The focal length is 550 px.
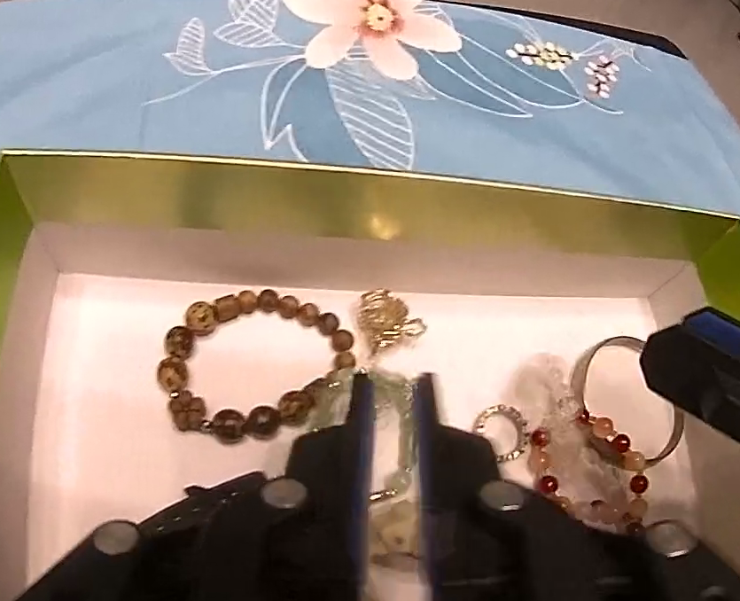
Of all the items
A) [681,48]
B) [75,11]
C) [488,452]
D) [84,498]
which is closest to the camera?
[488,452]

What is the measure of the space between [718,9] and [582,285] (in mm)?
2262

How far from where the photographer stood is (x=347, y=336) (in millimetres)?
200

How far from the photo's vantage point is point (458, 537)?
75 millimetres

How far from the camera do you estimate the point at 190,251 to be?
0.18 metres

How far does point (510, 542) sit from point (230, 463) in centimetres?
12.5

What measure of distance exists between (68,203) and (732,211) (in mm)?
373

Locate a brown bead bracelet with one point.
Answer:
[207, 322]

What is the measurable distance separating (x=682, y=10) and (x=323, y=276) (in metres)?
2.02

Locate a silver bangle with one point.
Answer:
[613,354]

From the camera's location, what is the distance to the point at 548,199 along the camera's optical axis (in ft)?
0.55

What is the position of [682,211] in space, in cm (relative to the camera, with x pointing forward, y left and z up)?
(17.9, -11.8, 3.1)

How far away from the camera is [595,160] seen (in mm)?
290

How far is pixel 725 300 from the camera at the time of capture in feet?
0.64

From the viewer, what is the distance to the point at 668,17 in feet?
4.74

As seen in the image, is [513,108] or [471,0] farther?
[471,0]

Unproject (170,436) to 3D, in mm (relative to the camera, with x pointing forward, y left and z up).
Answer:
(175, 68, -48)

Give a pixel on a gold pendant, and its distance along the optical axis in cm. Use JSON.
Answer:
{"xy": [387, 318], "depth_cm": 19.8}

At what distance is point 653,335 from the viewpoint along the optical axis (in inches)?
4.80

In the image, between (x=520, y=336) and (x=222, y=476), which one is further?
(x=520, y=336)
